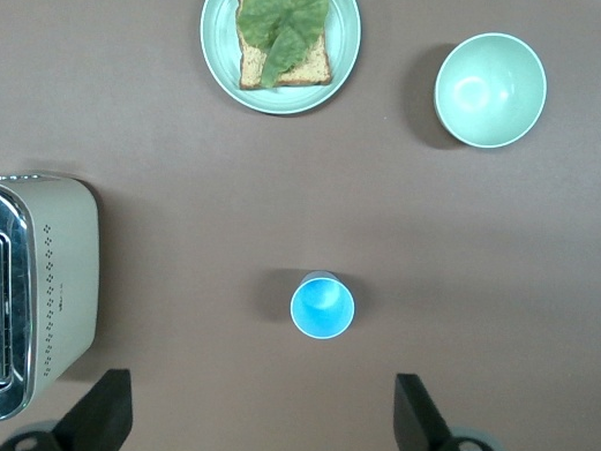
Comparing how far point (298, 24) and point (417, 363) are from the camera, the farther is point (417, 363).
Measured from the camera, the farther of point (77, 171) and point (17, 211) is point (77, 171).
The distance from the camera to point (157, 286) is 618 millimetres.
